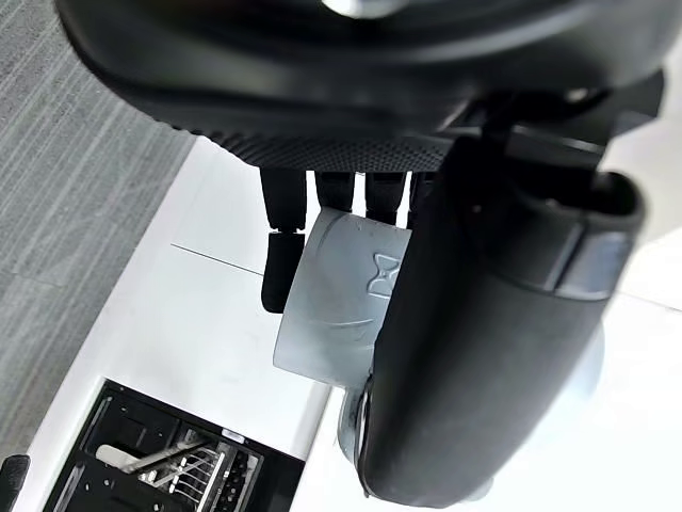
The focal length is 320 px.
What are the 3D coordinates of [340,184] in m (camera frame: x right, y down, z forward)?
(-0.007, -0.034, 0.123)

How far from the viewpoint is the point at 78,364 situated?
0.878 meters

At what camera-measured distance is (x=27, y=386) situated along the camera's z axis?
0.779 metres

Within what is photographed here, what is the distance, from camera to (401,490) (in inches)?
2.55

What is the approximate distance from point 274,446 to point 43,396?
640 millimetres

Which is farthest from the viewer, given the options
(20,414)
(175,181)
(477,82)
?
(175,181)

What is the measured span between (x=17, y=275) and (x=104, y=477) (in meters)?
0.504

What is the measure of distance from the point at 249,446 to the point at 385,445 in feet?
2.902

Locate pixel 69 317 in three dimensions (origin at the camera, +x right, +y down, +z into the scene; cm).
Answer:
(-76.4, 11.7, 83.6)

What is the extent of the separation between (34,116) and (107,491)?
723 millimetres

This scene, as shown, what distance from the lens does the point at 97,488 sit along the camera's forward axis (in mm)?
504

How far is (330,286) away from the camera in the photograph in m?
0.103

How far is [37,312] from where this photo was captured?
754 mm

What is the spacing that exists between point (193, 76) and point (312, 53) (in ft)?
0.055

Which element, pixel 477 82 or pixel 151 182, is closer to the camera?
pixel 477 82

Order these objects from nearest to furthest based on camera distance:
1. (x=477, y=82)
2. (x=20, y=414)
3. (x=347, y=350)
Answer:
(x=477, y=82)
(x=347, y=350)
(x=20, y=414)

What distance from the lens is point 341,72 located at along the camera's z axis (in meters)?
0.040

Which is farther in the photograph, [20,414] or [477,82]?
[20,414]

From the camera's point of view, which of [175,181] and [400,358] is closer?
[400,358]

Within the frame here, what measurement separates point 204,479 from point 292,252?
0.909 m

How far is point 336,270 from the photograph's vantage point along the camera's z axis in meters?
0.104

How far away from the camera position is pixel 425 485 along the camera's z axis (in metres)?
0.060

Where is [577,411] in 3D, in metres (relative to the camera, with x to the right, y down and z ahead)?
(0.070, 0.044, 0.102)
